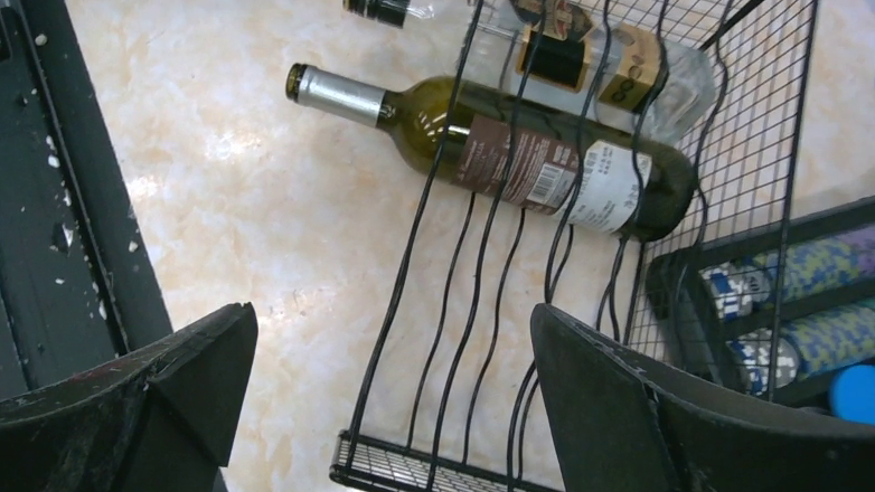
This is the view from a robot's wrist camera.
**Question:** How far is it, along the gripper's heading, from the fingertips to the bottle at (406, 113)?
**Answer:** approx. 20.8cm

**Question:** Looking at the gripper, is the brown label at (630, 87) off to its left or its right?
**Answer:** right

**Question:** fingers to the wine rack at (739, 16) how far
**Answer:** approx. 37.9cm

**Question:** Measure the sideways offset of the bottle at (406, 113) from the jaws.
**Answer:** right by 0.8cm

